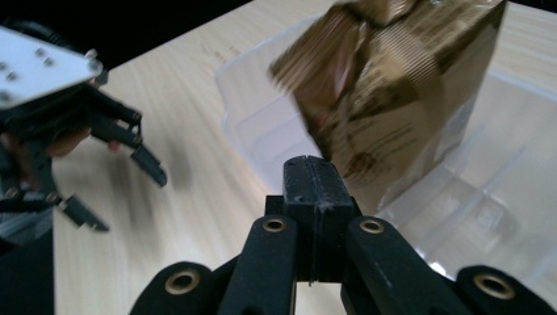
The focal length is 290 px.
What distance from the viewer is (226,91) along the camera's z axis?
0.254 metres

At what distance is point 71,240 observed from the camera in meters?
0.281

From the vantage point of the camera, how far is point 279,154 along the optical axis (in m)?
0.286

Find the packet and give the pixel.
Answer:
(407, 99)

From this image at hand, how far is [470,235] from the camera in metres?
0.202

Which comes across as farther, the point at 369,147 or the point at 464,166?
the point at 464,166

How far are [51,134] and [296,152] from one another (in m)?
0.204

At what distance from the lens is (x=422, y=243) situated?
207 mm

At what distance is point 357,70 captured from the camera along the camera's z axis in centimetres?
10.3

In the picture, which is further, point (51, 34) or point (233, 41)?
point (233, 41)

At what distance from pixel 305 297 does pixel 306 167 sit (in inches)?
5.43

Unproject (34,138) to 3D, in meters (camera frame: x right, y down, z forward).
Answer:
(-0.182, -0.014, 0.212)

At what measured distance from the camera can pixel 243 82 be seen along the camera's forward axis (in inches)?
10.22

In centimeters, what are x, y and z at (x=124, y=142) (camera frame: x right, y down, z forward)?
(-13.7, -1.3, 25.3)

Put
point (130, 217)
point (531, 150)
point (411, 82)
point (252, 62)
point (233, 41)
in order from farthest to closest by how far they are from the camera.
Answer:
point (233, 41)
point (130, 217)
point (252, 62)
point (531, 150)
point (411, 82)

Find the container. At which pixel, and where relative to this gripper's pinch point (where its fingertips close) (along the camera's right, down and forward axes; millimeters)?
[498, 197], offset (156, 24, 100)

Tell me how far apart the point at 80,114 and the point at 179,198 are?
11.1 cm

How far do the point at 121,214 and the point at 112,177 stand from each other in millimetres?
58

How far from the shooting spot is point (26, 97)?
170 mm
